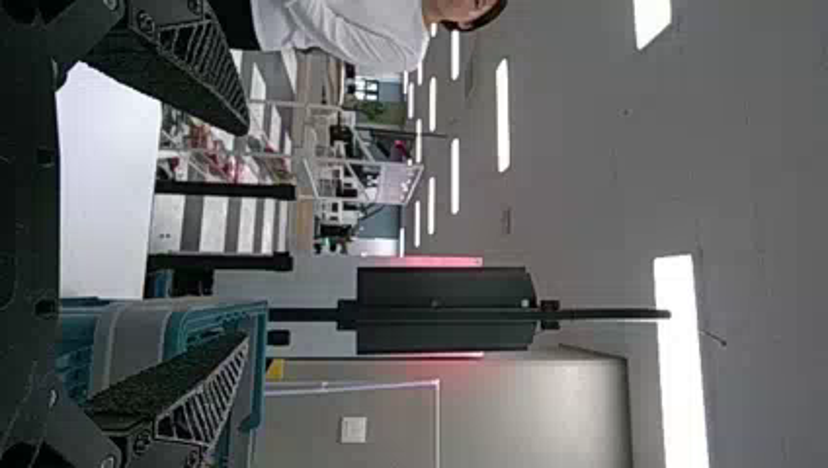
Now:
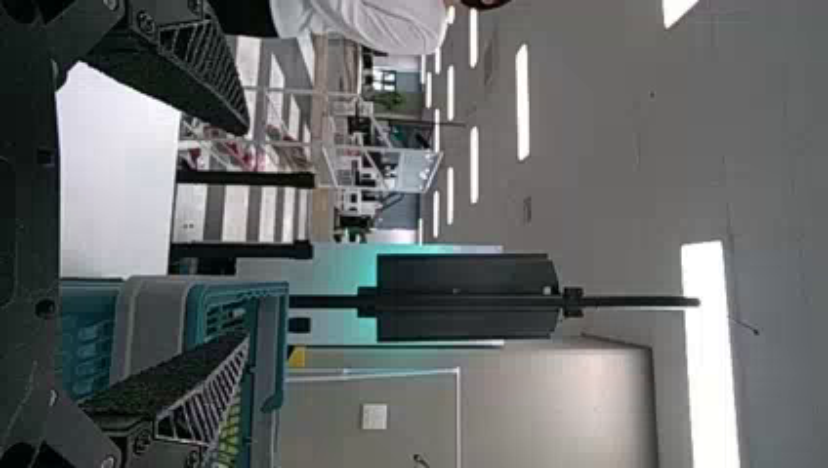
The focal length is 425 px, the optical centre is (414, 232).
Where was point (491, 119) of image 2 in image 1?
[471, 132]
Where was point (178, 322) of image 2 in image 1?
[157, 350]
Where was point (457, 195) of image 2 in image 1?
[438, 205]
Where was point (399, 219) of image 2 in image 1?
[380, 228]
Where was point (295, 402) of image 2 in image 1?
[274, 416]
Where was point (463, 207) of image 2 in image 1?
[444, 216]
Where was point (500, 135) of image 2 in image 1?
[481, 148]
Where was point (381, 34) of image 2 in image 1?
[363, 51]
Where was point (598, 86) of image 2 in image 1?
[575, 103]
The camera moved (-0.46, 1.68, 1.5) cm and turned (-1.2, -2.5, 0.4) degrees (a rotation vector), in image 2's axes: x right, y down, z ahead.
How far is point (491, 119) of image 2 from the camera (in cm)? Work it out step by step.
Same point in image 1: (471, 132)
Lens distortion: small
Corrected for the turn = (471, 132) rotated by (1.2, 2.5, -0.4) degrees = (490, 121)
Disparity in y = 121 − 119 = 2 px, too small to triangulate
Depth by eye ≈ 564.3 cm
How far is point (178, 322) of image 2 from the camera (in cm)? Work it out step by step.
Same point in image 1: (157, 350)
Lens distortion: small
Corrected for the turn = (157, 350) rotated by (1.2, 2.5, -0.4) degrees = (184, 339)
Disparity in y = 339 − 322 = 17 px
Pixels from centre = 339 − 232 = 107 px
Depth = (focal length × move down − pixels from centre × move ahead) ÷ disparity = (425 × 1.68 − 107 × 1.5) ÷ 17 = (714 − 160.5) ÷ 17 = 553.5 ÷ 17 = 32.6 cm
